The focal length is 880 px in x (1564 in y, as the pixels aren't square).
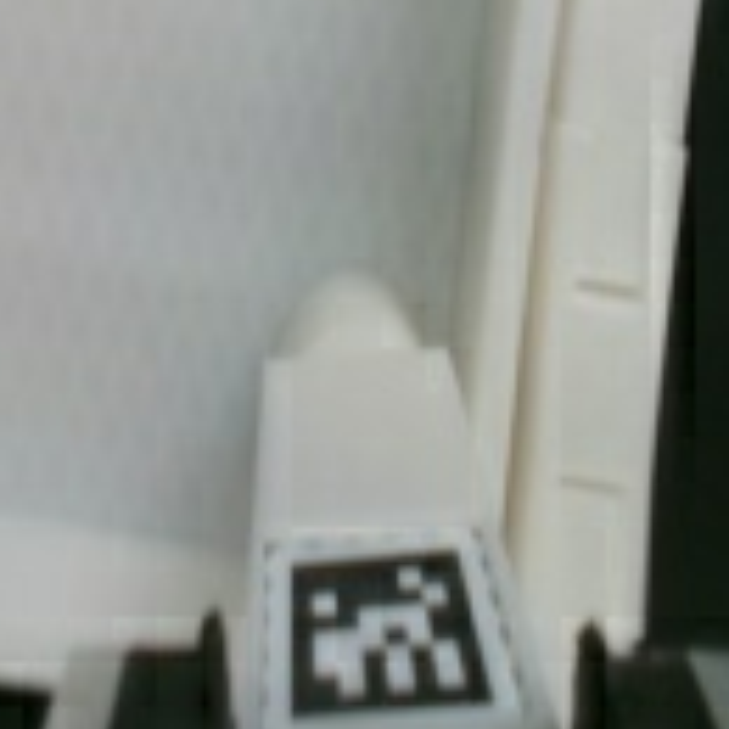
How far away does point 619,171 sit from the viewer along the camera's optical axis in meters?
0.148

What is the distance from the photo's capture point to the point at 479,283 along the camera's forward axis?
0.511 ft

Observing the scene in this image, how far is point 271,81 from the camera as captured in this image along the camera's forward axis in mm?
165

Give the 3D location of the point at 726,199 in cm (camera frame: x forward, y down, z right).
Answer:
(17.8, -1.9, 7.2)

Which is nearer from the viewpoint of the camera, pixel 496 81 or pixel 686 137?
pixel 496 81

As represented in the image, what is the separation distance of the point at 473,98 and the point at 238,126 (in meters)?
0.045

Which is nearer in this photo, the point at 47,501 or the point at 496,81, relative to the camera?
the point at 496,81

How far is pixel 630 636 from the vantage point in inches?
6.31

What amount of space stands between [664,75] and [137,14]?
0.307 feet

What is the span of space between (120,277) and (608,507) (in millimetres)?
93

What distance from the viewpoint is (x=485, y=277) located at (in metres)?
0.153

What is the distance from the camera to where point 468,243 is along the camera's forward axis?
0.547 feet

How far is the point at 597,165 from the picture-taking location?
0.148m

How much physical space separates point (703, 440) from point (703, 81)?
4.2cm

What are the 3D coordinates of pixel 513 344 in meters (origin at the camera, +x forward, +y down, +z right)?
(0.150, -0.002, 0.025)

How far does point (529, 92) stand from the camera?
5.70 inches
